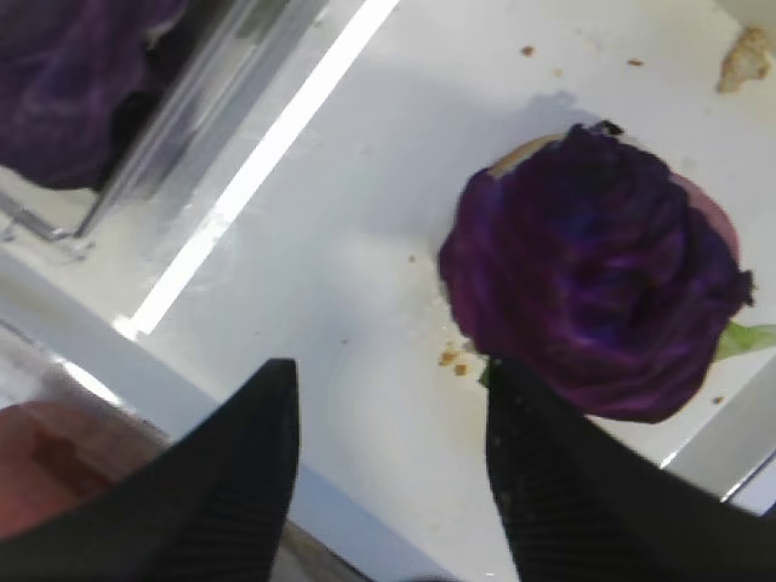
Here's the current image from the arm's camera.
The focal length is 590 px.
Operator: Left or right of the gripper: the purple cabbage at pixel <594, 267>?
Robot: right
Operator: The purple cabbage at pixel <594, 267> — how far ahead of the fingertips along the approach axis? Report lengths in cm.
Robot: 5.9
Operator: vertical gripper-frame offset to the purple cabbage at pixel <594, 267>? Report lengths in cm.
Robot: 0.5 up
